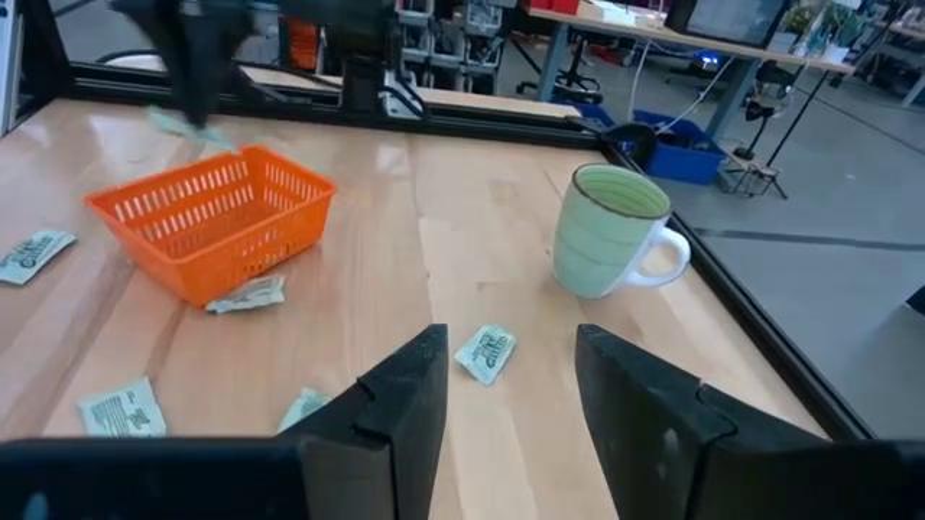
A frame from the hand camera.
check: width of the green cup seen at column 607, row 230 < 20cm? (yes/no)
yes
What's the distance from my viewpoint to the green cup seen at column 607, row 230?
0.380m
